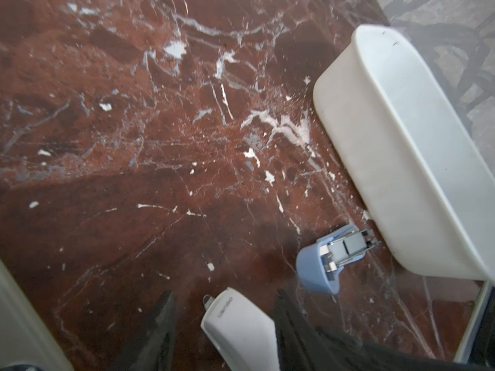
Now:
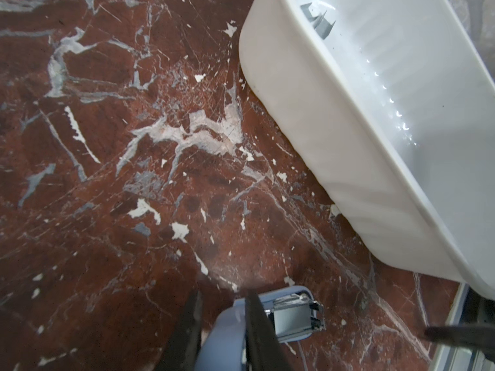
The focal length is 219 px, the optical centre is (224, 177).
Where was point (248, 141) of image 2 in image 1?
[312, 145]
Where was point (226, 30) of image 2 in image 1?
[304, 80]
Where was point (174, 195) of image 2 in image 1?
[268, 155]
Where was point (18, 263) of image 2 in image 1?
[187, 151]
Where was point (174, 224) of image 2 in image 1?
[267, 172]
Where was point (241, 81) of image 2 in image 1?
[311, 109]
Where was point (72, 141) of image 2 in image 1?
[222, 102]
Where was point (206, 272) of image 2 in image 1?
[282, 211]
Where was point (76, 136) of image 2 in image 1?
[224, 100]
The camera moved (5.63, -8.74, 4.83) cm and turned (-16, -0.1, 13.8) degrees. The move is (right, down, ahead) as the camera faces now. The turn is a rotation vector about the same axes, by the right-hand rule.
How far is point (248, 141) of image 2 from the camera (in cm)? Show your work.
Match in image 1: (312, 145)
Lens distortion: small
Without the rotation = (312, 145) rotated by (16, 0.1, -13.8) degrees = (302, 55)
Parallax in y = 55 − 141 = -86 px
Pixels from centre = 55 − 177 = -122 px
Depth = (focal length × move down − pixels from centre × move ahead) ÷ parallax = (219 × (-8.74) − (-122) × 4.83) ÷ (-86) = (-1914.06 − (-589.26)) ÷ (-86) = -1324.8 ÷ (-86) = 15.4 cm
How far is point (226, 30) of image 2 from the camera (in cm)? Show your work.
Match in image 1: (304, 80)
Lens distortion: small, but non-square pixels can throw off triangulation
Depth by eye ≈ 16.4 cm
